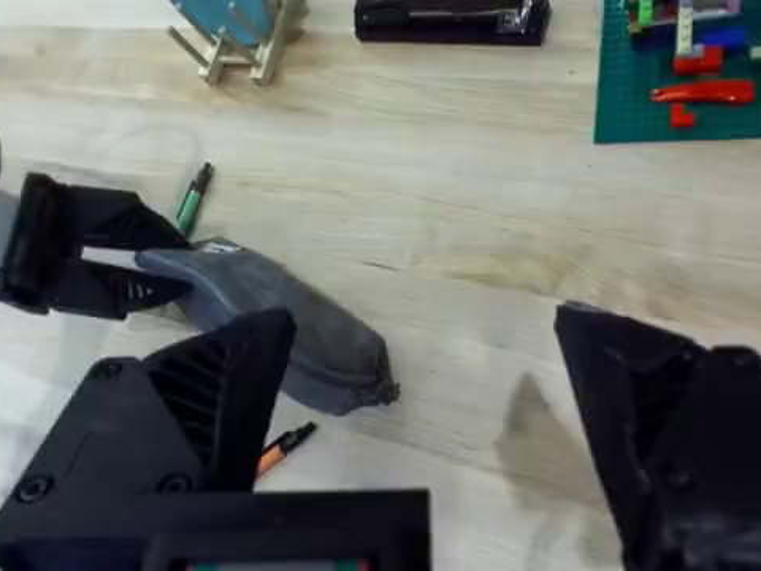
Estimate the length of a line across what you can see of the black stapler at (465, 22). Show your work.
Actual size ≈ 18.0 cm
Edge pixels: (355, 22), (547, 22)
Size in the image = 547 - 355 = 192 px
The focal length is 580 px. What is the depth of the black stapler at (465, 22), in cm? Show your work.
Distance from the camera = focal length × actual size / size in the image = 580 × 18.0 / 192 = 54.4 cm
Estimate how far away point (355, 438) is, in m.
0.460
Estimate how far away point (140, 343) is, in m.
0.559
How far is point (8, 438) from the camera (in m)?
0.581
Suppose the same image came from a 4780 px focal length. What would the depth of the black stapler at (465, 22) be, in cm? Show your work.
Distance from the camera = focal length × actual size / size in the image = 4780 × 18.0 / 192 = 448.1 cm
